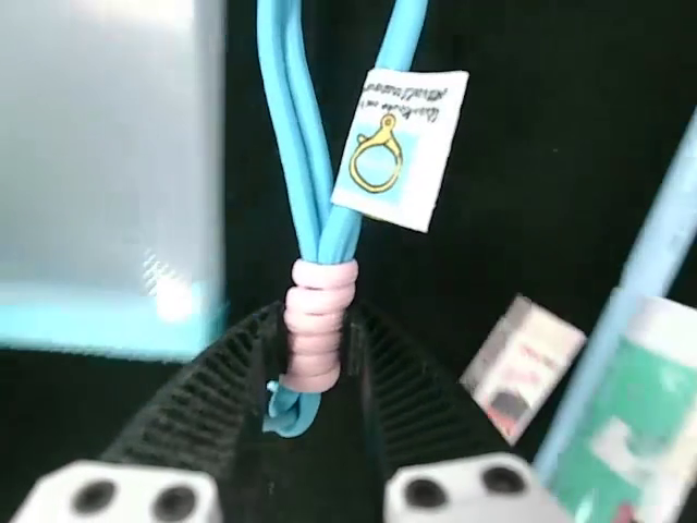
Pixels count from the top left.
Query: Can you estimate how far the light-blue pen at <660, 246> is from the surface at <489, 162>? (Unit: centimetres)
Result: It's about 5 cm.
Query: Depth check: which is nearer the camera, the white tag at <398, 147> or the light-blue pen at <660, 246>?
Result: The white tag is closest.
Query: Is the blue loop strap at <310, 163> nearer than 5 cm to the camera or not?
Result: no
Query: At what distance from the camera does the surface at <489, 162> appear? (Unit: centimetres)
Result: The camera is 14 cm from the surface at <489, 162>.
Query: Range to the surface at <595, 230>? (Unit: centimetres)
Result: 14 cm or so.
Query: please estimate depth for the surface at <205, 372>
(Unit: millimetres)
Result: That's 103 mm.
